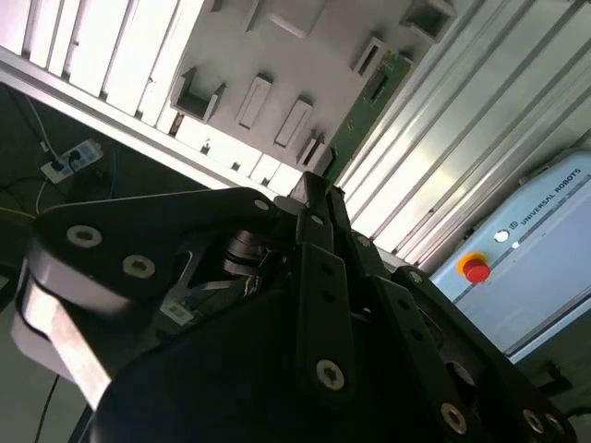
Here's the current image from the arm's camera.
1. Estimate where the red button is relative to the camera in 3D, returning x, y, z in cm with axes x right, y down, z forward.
(21.7, 5.9, 43.3)
